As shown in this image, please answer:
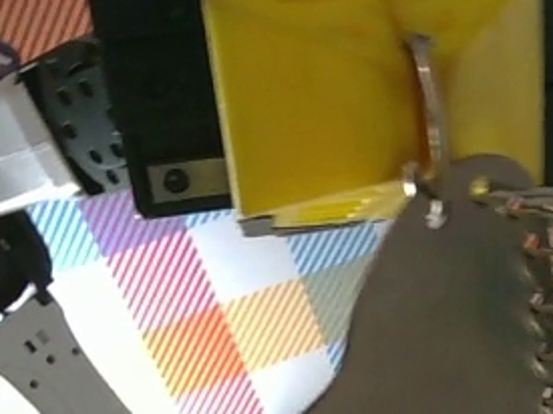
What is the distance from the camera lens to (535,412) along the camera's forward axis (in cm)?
9.6

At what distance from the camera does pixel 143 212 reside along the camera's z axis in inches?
7.63

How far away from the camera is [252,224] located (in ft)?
0.43

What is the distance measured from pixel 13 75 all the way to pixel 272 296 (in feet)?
1.63

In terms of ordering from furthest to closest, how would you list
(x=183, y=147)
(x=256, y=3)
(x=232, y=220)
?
(x=232, y=220), (x=183, y=147), (x=256, y=3)

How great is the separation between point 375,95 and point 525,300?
3.3 cm

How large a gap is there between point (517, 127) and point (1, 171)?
12.33 inches

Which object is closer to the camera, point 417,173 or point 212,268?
point 417,173

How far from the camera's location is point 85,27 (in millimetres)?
719

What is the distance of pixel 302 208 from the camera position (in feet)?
0.39

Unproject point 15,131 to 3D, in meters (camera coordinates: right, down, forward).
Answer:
(-0.111, -0.031, 0.353)

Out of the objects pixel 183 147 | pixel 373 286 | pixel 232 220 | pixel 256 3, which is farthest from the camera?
pixel 232 220

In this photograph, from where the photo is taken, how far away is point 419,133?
10.1 cm

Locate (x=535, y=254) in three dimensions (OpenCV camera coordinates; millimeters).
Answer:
(33, 6, 98)

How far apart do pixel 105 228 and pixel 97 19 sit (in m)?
0.62

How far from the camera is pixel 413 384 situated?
0.09 meters

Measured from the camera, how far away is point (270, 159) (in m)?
0.12

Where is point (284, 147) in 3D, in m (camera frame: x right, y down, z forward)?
(0.001, -0.008, 0.116)

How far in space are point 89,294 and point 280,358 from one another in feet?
0.68

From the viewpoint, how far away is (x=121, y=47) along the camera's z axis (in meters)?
0.17

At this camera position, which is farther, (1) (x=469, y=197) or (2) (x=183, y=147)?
(2) (x=183, y=147)
